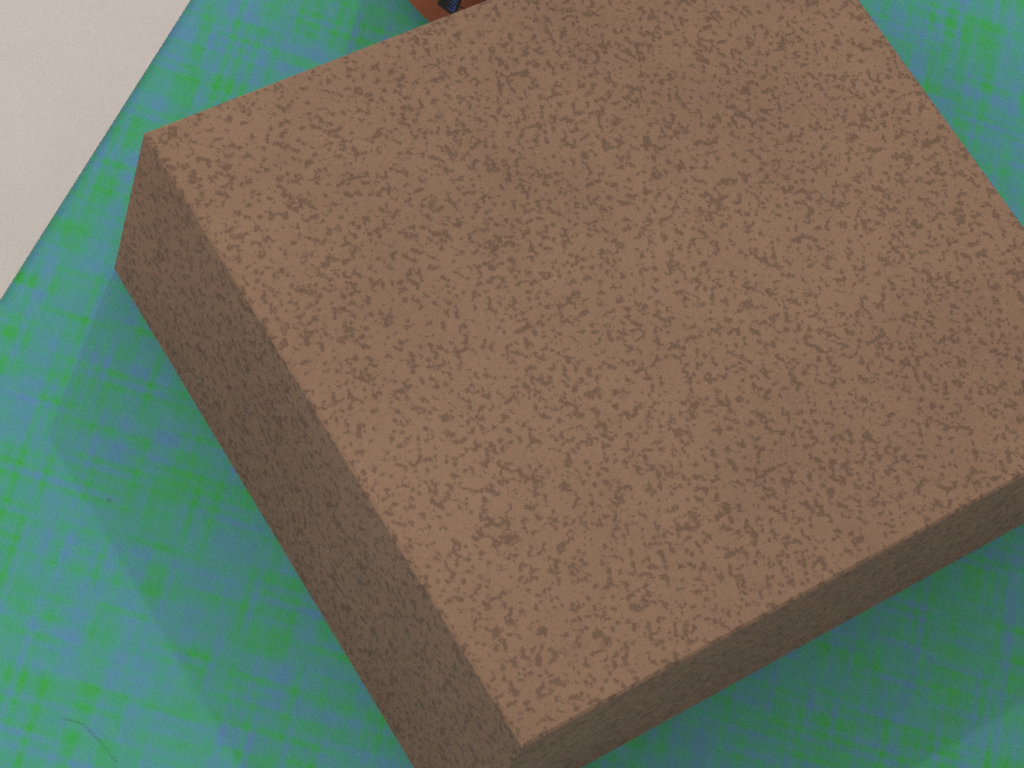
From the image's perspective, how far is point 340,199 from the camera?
708mm

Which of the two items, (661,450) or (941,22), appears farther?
(941,22)

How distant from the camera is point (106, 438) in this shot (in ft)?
2.44

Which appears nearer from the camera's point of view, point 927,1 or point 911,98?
point 911,98

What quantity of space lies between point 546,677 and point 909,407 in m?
0.14

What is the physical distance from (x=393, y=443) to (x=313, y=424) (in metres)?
0.02

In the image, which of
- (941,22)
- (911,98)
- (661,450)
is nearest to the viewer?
(661,450)

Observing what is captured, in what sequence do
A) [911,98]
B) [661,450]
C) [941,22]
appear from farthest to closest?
[941,22] → [911,98] → [661,450]

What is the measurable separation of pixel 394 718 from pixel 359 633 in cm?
2.6

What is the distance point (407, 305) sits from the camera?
698mm

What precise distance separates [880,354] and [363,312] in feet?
0.48

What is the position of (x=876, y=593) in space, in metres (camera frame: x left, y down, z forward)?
(-0.107, 0.062, 0.760)

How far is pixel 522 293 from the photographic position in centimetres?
70.9

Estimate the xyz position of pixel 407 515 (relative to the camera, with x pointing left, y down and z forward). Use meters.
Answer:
(0.027, 0.034, 0.670)

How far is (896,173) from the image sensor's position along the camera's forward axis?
0.76m

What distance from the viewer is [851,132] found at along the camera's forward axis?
2.498 ft

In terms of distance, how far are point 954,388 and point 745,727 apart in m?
0.12

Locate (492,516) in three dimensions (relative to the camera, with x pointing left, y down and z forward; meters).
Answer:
(0.005, 0.035, 0.676)

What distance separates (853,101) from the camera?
2.515 ft

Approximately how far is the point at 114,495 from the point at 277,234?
0.10 metres

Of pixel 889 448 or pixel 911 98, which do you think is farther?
pixel 911 98

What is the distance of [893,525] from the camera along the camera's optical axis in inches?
27.72

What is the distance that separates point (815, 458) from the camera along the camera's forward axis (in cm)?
70.8
